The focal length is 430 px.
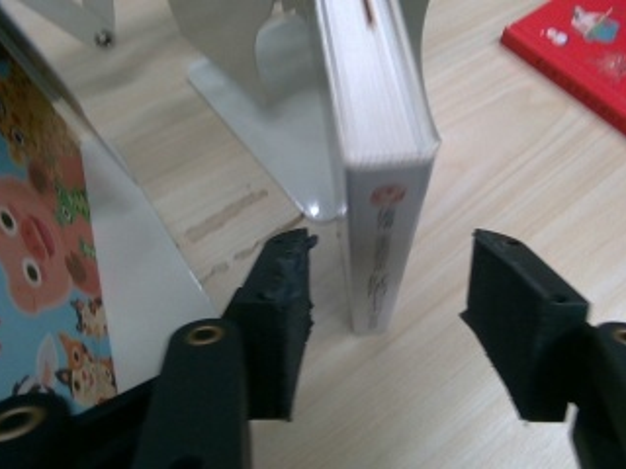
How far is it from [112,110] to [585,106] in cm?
27.4

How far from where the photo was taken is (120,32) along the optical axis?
282 mm

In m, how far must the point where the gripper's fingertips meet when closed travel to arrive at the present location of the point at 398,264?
0.011

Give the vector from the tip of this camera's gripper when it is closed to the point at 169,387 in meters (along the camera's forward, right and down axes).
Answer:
(-0.054, -0.040, 0.013)

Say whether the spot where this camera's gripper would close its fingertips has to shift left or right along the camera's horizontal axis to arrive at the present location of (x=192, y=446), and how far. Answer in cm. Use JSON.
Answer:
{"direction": "left", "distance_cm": 3.4}

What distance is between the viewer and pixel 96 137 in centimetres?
24.1

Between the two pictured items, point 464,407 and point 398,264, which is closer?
point 398,264

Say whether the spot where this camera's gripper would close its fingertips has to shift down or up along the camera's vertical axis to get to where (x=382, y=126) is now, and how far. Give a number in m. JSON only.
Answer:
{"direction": "up", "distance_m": 0.025}

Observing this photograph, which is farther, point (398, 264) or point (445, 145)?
point (445, 145)

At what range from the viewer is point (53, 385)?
14.0 cm

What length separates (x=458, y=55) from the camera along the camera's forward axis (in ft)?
0.844

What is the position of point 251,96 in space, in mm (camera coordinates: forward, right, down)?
(243, -34, -77)

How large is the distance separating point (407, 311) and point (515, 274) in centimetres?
11.6

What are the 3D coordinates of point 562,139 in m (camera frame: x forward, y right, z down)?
(0.225, 0.140, -0.053)

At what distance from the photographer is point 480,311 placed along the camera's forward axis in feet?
0.306

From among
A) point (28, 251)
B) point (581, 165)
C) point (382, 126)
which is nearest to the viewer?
point (382, 126)

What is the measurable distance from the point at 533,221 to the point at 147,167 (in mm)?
202

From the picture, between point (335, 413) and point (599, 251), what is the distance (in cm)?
14.8

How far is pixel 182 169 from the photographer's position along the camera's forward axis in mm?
232

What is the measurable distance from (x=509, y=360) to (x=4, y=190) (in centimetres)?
16.3

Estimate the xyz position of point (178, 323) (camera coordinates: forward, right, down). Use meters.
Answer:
(0.194, -0.059, 0.039)

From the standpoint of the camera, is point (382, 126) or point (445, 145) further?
point (445, 145)

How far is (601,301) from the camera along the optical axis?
0.604 ft

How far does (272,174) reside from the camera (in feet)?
0.738

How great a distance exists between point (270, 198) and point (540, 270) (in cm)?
16.0

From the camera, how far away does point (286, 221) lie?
214 millimetres

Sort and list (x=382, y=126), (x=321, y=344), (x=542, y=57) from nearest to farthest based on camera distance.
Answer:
1. (x=382, y=126)
2. (x=321, y=344)
3. (x=542, y=57)
